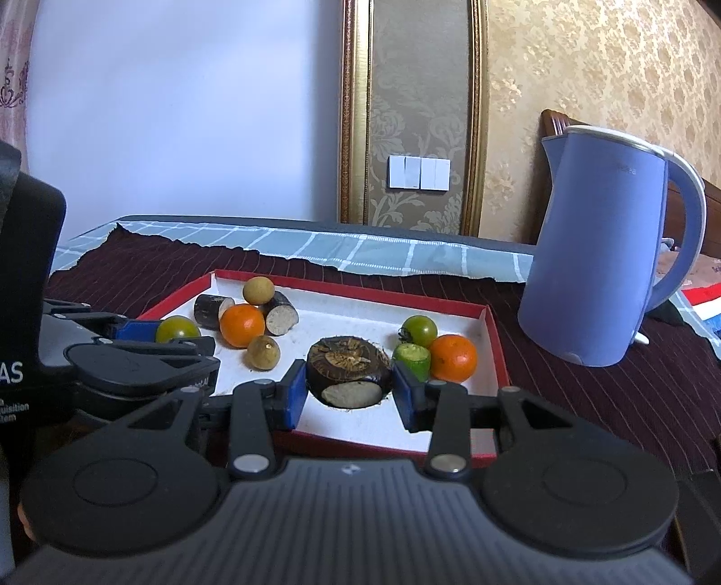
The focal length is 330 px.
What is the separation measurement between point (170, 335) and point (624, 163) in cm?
39.1

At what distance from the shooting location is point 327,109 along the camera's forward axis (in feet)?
2.878

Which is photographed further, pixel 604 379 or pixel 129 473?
pixel 604 379

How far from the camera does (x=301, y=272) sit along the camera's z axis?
0.466 m

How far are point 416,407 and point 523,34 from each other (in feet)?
3.921

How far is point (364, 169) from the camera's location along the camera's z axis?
85.8 cm

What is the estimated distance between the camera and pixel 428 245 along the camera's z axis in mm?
568

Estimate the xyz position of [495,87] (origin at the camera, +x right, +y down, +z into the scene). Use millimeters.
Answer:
(447, -605, 826)

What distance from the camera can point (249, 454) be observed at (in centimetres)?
6.0

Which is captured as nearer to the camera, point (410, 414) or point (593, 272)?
point (410, 414)

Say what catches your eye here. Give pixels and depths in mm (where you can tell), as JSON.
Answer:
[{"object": "blue kettle", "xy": [594, 269], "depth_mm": 256}, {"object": "green stub", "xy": [412, 360]}]

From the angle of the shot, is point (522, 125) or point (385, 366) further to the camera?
point (522, 125)

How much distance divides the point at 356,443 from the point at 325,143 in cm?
90.2

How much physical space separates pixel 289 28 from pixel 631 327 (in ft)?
3.485

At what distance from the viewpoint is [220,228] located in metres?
0.675

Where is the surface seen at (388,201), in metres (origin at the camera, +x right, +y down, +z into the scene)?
(0.109, -0.233, 0.911)

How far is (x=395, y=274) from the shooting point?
0.481m

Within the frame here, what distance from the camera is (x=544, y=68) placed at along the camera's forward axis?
793 millimetres
